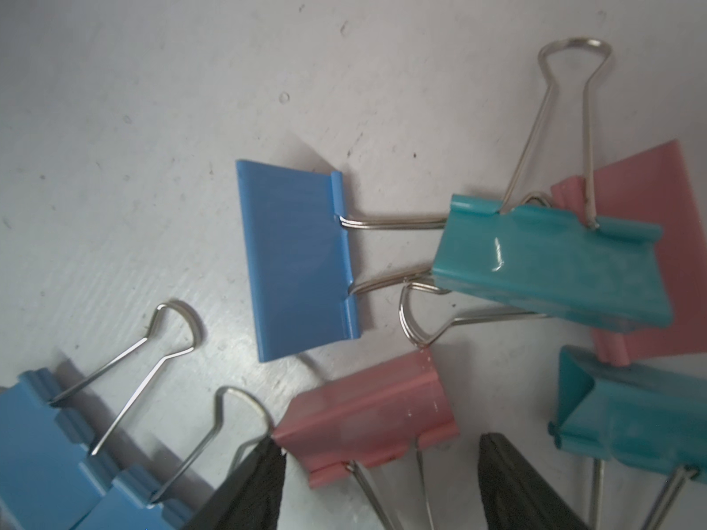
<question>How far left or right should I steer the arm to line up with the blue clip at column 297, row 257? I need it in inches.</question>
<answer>From here, 0.9 inches left.</answer>
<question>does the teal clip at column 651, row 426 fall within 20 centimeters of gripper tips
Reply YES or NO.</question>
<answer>YES.</answer>
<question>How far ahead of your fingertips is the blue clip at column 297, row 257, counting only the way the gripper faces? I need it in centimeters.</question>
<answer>About 1.8 centimeters.</answer>
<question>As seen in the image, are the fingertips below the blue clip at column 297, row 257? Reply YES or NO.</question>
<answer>YES.</answer>
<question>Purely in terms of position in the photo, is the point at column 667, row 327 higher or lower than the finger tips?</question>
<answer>In the photo, the point at column 667, row 327 appears higher than the finger tips.</answer>
